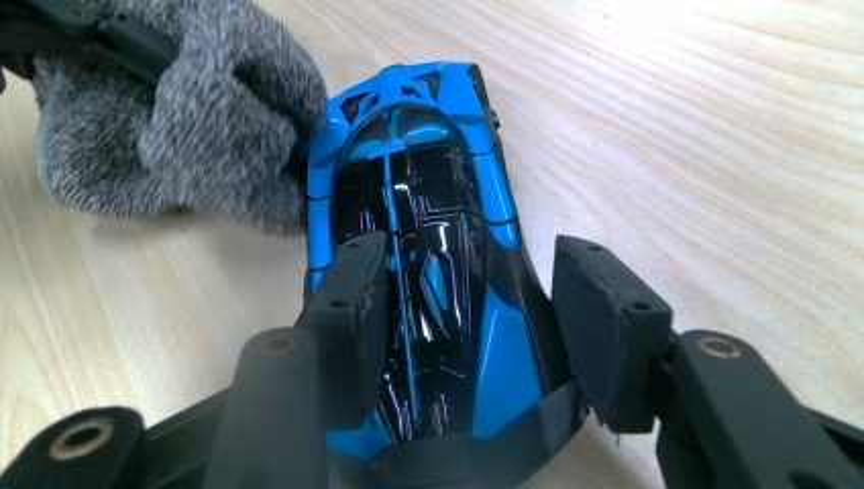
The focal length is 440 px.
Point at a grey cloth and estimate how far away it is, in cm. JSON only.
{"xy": [145, 151], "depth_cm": 12.8}
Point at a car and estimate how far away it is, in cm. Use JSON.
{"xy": [406, 178], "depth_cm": 10.8}
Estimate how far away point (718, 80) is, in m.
0.153
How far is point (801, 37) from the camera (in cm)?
15.3
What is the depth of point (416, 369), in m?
0.084
